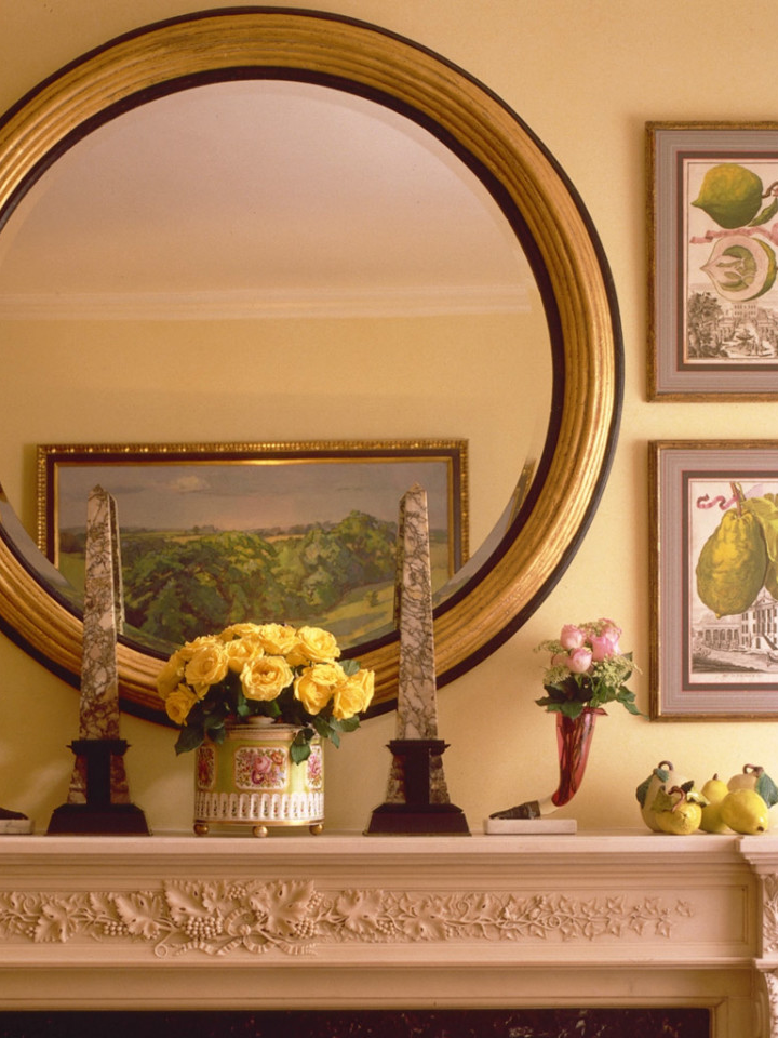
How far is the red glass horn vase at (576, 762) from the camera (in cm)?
261.9
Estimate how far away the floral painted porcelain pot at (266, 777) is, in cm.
248.4
